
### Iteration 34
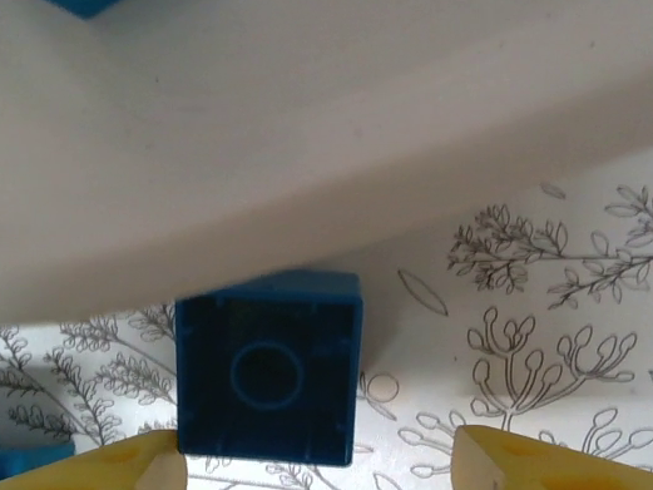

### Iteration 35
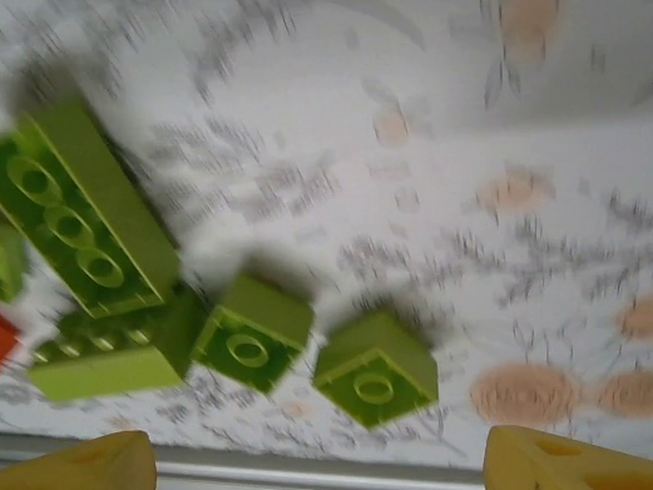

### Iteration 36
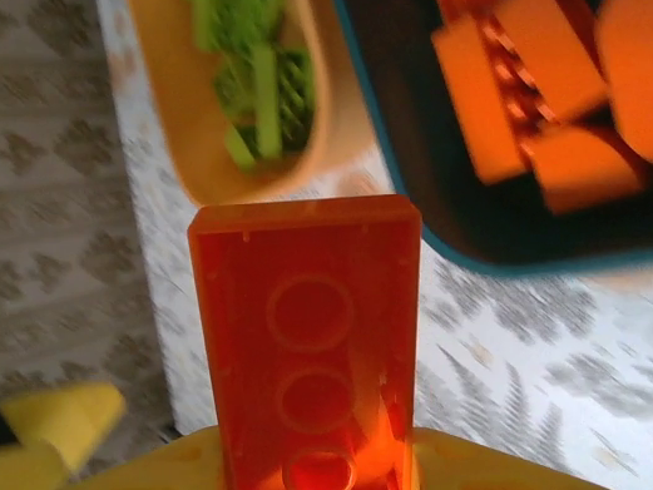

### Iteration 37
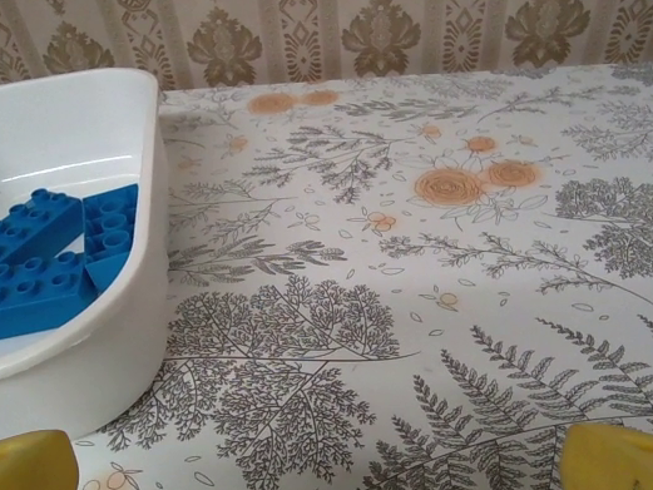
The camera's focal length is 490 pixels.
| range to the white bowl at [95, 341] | 15.4 centimeters. |
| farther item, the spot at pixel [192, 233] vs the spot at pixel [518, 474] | The spot at pixel [192, 233]. |
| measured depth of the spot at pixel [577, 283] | 23.3 centimeters. |
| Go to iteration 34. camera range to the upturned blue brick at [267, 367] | 8.9 centimeters. |
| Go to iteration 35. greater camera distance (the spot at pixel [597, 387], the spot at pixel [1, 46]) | The spot at pixel [597, 387]. |
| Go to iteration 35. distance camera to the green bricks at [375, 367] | 16.4 centimeters. |
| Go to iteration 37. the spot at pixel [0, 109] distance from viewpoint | 31.0 centimeters. |
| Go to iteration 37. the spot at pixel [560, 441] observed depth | 17.6 centimeters. |
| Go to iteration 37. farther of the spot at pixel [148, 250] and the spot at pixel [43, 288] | The spot at pixel [43, 288]. |
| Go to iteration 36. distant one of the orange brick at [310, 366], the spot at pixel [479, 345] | The spot at pixel [479, 345]. |
